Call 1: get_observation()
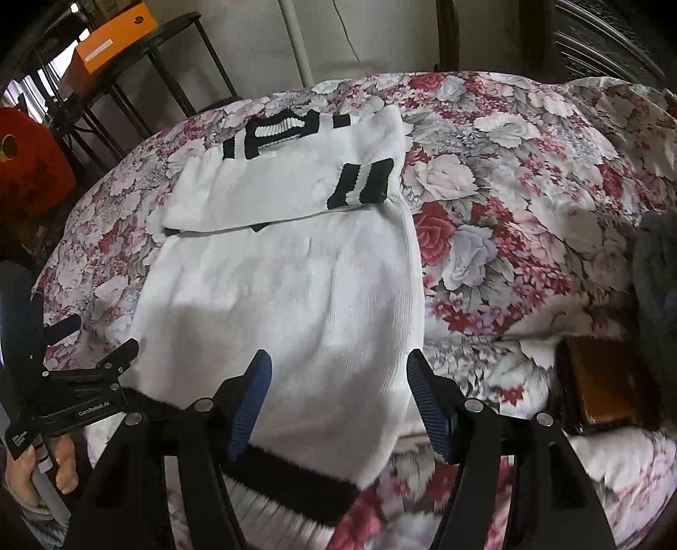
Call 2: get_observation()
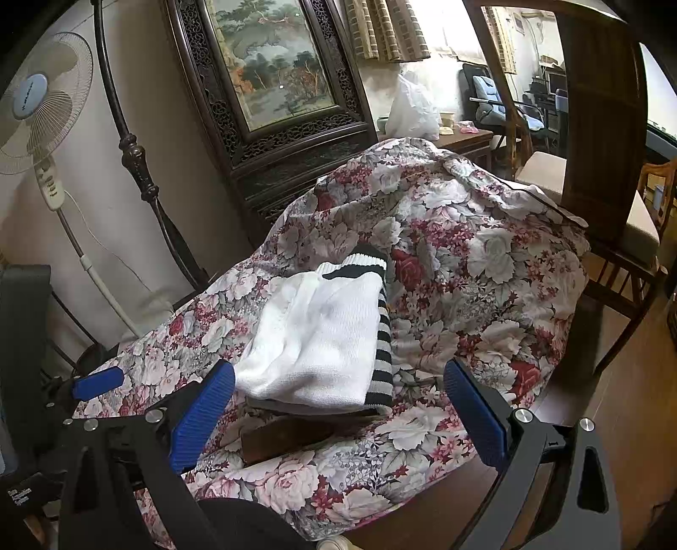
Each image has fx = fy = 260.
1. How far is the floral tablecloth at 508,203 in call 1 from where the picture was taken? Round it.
approximately 22 cm
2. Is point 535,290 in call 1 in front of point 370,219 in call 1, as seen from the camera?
yes
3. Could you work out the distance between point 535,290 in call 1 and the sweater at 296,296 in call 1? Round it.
approximately 20 cm
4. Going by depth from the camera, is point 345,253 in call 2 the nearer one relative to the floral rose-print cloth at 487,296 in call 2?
no
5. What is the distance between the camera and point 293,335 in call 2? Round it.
approximately 32 cm
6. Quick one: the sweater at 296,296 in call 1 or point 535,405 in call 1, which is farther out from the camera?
the sweater at 296,296 in call 1
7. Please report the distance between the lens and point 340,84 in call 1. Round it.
approximately 35 cm
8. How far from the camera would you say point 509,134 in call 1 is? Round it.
approximately 25 cm
